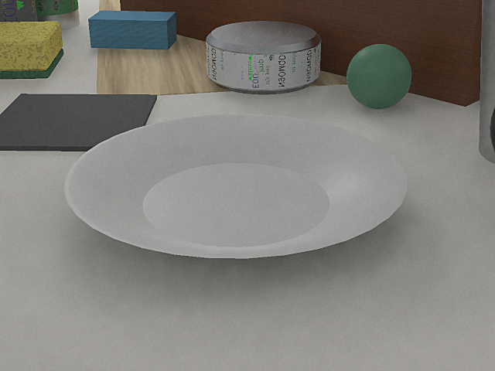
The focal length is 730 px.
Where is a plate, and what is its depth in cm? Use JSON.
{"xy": [235, 185], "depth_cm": 37.8}
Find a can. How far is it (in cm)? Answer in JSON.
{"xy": [263, 57], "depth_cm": 50.6}
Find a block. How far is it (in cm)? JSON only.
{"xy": [132, 29], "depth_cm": 62.9}
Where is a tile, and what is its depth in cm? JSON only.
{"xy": [70, 120], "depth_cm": 47.0}
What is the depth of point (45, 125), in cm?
46.1
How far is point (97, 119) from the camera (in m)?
0.471
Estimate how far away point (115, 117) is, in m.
0.475
